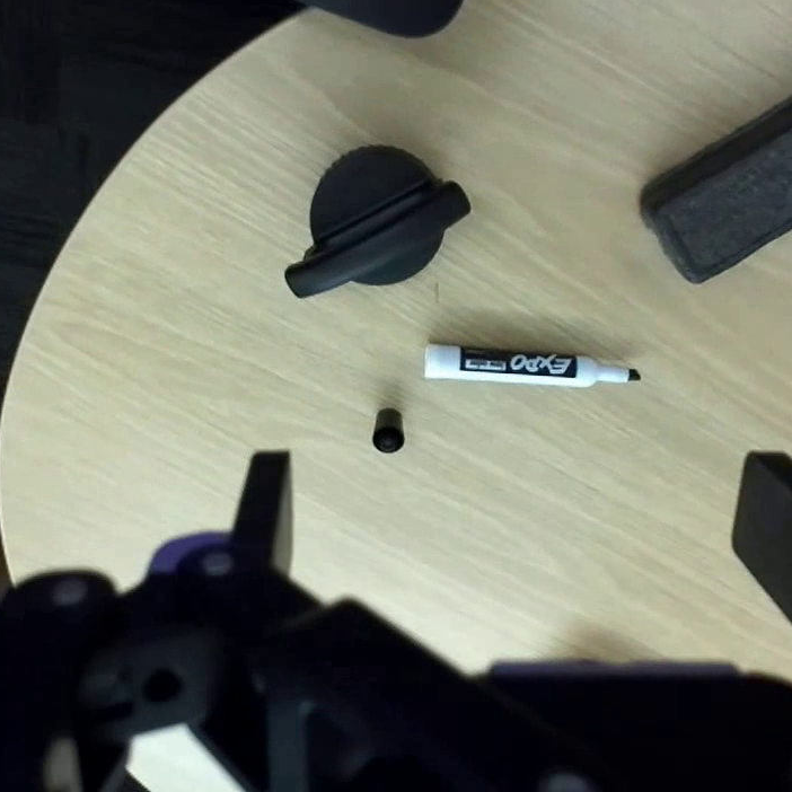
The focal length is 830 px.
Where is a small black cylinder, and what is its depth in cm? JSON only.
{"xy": [387, 438], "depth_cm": 47.0}
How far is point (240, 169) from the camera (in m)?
0.427
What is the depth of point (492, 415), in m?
0.487
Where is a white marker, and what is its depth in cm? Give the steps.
Location: (452, 361)
Endpoints: (424, 361), (639, 373)
Size in the image = √((639 - 424)² + (373 - 361)²) = 215 px
Physical size ≈ 12.0 cm
Distance = focal length · physical size / size in the image = 830 · 12.0 / 215 = 46.3 cm
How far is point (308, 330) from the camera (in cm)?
46.7
